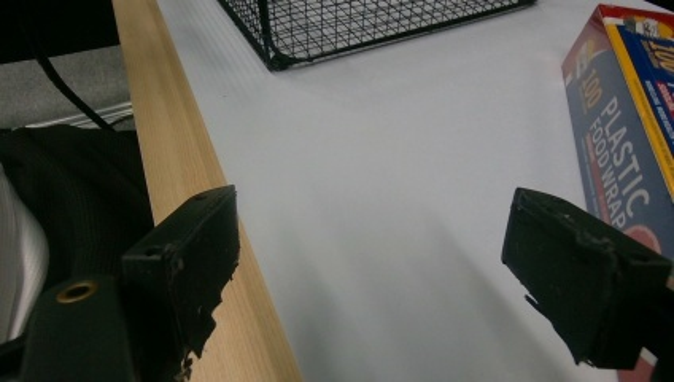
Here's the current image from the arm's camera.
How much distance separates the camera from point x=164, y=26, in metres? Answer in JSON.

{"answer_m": 0.346}

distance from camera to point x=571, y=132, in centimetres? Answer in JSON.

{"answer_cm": 24.7}

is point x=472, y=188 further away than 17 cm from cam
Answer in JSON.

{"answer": true}

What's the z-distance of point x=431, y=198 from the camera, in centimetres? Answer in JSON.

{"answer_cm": 20.8}

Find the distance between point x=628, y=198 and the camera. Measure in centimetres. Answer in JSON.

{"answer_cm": 16.7}

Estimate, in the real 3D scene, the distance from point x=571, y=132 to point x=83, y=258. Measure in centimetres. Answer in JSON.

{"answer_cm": 33.2}

